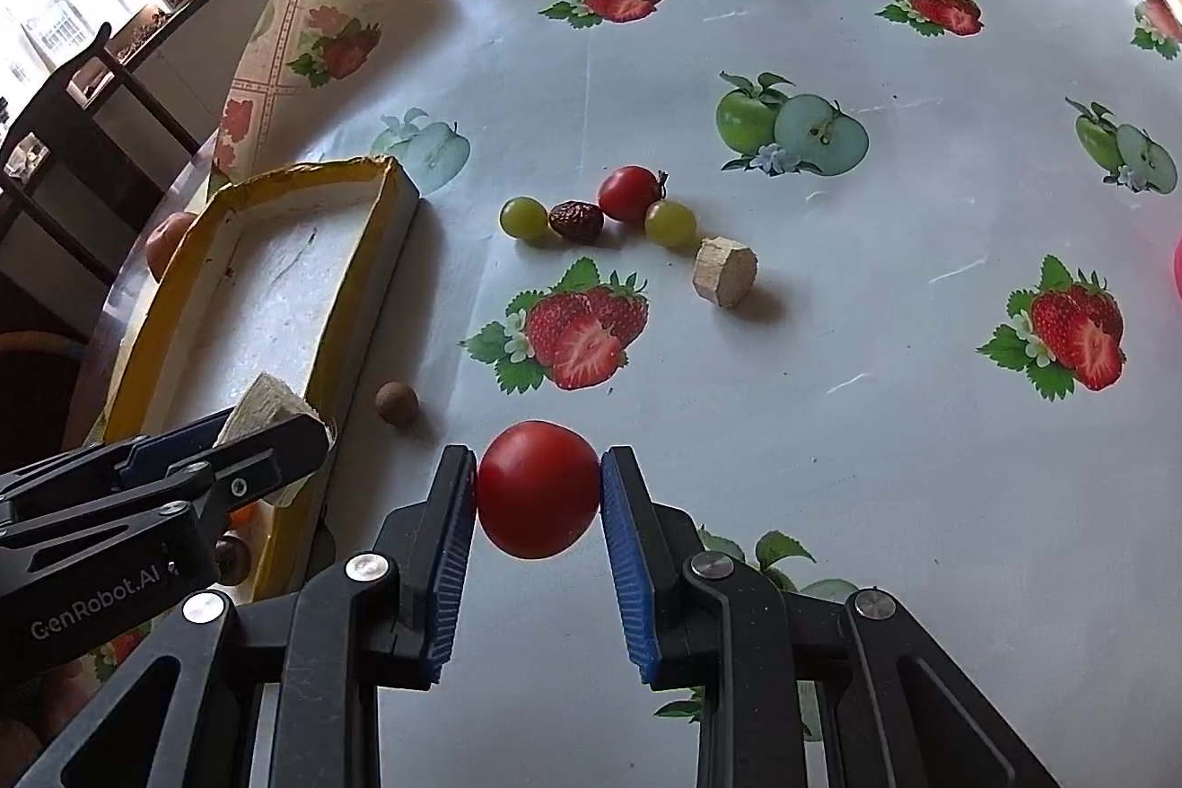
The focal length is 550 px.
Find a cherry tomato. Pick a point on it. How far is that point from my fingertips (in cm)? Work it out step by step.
Where the fingertips would meet: pixel (539, 472), depth ≈ 12.9 cm
Cherry tomato: pixel (628, 191), depth ≈ 27.4 cm
Forward = object depth − fingertip depth = 27.4 − 12.9 = 14.5 cm
Right of the fingertips ≈ 4.7 cm
Down from the fingertips ≈ -10.2 cm
Total distance = √(forward² + right² + down²) = √(14.5² + 4.7² + (-10.2)²) = 18.3 cm
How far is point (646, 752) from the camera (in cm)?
15.0
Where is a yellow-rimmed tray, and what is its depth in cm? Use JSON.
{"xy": [349, 276], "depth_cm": 28.5}
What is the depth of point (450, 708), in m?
0.18
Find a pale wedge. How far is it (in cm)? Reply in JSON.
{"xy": [264, 407], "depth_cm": 16.2}
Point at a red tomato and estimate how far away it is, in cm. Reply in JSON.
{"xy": [538, 490], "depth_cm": 11.6}
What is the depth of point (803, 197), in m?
0.26
